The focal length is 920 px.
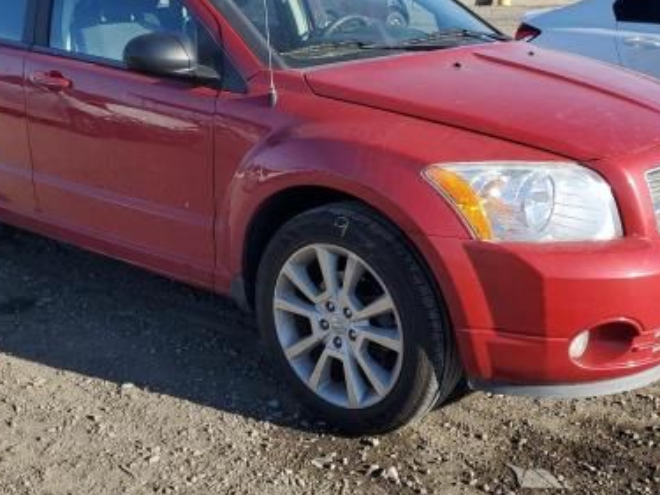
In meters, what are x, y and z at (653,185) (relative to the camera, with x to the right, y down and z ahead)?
(1.03, -0.20, 2.90)

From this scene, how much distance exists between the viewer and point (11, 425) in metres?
3.40

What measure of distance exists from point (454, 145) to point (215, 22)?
1.17 meters

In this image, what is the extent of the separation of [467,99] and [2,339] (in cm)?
235

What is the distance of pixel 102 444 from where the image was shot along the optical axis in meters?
3.25

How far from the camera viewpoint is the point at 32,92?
414 centimetres

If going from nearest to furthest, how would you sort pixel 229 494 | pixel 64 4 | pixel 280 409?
pixel 229 494 < pixel 280 409 < pixel 64 4

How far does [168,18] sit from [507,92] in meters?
1.42

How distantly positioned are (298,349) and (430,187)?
0.85m

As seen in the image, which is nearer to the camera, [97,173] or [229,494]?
[229,494]

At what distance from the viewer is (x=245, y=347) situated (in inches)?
156

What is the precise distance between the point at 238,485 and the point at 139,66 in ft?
5.14

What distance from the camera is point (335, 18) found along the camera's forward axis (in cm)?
382

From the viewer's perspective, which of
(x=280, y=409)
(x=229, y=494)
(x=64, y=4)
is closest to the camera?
(x=229, y=494)

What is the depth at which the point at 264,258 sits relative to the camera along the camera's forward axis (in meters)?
3.32

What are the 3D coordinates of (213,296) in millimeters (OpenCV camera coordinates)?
(-568, 239, 4536)

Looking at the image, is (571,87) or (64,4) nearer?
(571,87)

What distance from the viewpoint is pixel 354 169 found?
297cm

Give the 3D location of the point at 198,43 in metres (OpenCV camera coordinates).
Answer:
(-0.51, -0.79, 3.52)

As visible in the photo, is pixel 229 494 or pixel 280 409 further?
pixel 280 409

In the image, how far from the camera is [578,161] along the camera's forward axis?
2832 millimetres

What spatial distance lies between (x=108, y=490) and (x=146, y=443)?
29 cm

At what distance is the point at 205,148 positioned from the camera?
348cm
